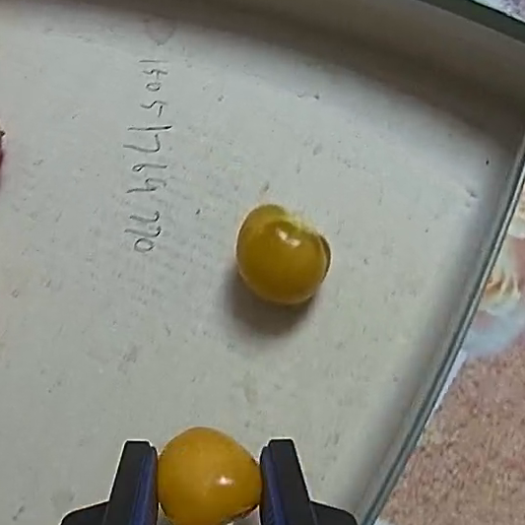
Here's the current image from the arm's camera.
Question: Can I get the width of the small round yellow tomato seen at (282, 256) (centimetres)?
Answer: I'd estimate 2.3 centimetres.

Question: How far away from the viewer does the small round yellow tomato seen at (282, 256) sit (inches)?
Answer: I'd say 5.4 inches.

